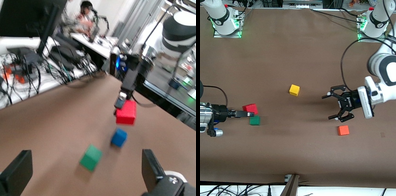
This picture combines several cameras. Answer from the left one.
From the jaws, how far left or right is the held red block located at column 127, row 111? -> 95 millimeters to the right.
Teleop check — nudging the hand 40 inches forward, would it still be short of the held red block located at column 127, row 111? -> Nope.
